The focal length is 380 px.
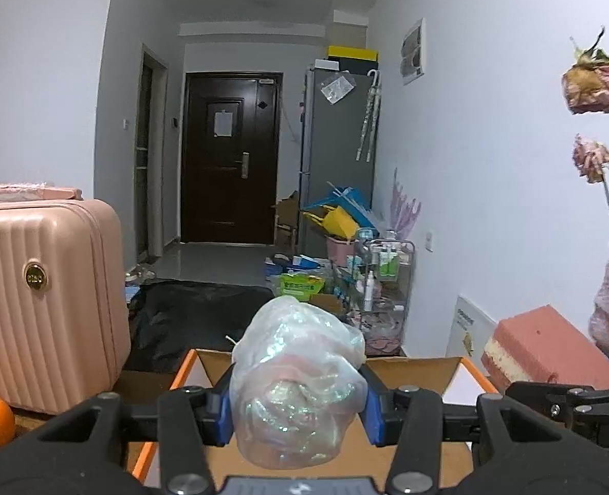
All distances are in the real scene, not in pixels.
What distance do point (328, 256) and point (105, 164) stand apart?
1785 millimetres

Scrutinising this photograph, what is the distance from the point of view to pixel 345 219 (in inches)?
99.64

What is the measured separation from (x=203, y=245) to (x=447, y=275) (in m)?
3.607

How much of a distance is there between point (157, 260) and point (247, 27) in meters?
2.802

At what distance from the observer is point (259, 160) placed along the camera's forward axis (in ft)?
14.887

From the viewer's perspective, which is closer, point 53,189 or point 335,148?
point 53,189

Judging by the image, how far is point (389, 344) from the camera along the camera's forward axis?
203.9cm

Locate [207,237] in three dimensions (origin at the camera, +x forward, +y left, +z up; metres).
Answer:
(4.721, 1.208, 0.131)

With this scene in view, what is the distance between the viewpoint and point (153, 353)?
1097mm

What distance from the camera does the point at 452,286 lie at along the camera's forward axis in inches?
58.32

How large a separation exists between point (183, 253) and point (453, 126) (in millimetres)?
3396

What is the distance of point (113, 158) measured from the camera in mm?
2603

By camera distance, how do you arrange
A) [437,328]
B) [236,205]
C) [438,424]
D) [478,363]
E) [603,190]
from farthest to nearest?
[236,205]
[437,328]
[478,363]
[603,190]
[438,424]

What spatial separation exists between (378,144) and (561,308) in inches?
86.36

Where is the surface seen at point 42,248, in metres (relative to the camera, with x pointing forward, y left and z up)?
(0.291, 0.238, 0.004)

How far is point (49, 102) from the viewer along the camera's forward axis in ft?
6.958

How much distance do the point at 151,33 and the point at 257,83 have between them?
5.225ft

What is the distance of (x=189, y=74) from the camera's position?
13.779 ft

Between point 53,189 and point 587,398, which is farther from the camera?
point 53,189

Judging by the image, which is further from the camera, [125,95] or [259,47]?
[259,47]

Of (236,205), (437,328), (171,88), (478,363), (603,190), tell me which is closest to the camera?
(603,190)

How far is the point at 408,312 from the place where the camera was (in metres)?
1.967

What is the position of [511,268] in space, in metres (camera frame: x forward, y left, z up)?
(1.069, -0.640, -0.054)
